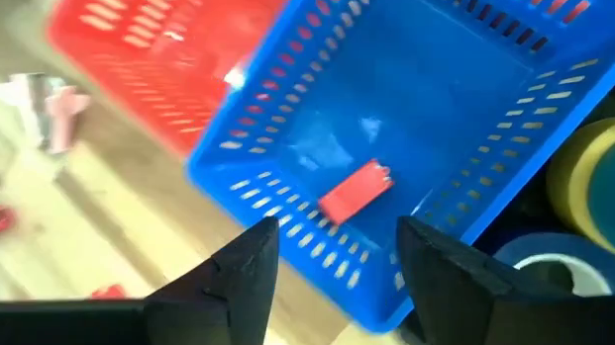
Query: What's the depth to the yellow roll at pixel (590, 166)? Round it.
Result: 13 cm
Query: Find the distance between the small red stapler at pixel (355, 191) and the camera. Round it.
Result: 16 cm
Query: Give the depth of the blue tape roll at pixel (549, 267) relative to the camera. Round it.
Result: 14 cm
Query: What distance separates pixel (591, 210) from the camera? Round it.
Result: 13 cm
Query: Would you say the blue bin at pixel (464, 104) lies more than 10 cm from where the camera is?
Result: yes
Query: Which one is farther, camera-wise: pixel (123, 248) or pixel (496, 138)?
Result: pixel (123, 248)
